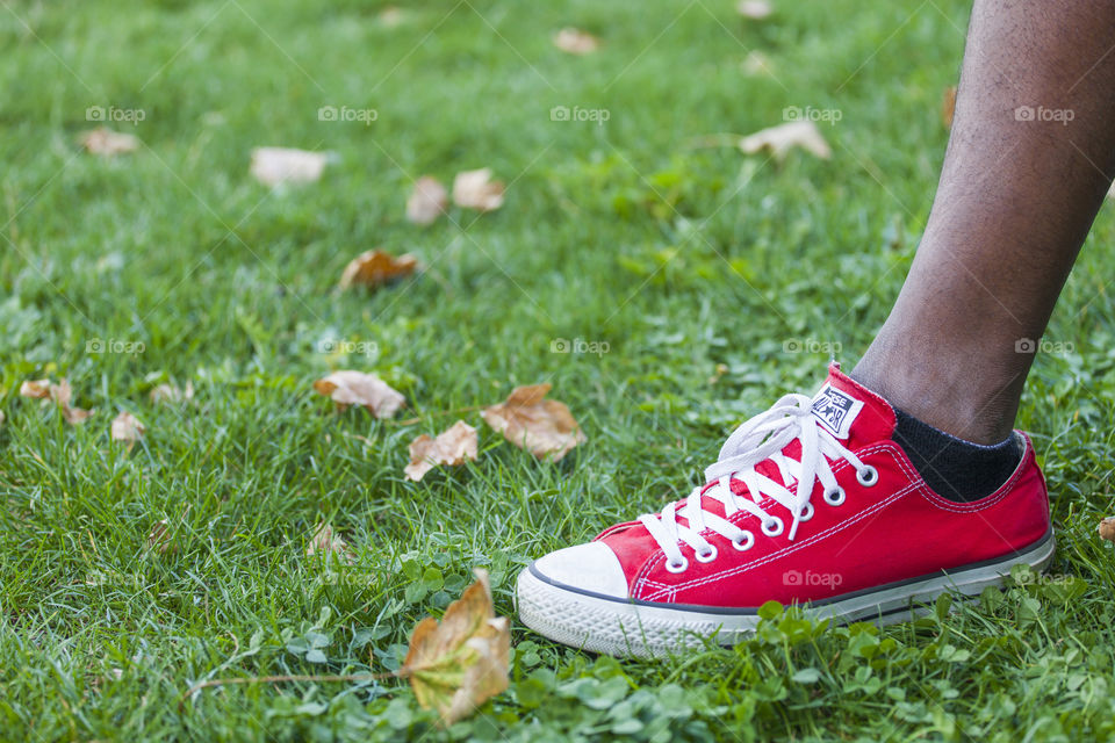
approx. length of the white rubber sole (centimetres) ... 27.9
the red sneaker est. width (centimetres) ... 11.2
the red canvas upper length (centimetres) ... 23.1
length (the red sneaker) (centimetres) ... 28.9
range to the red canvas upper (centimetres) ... 72.4
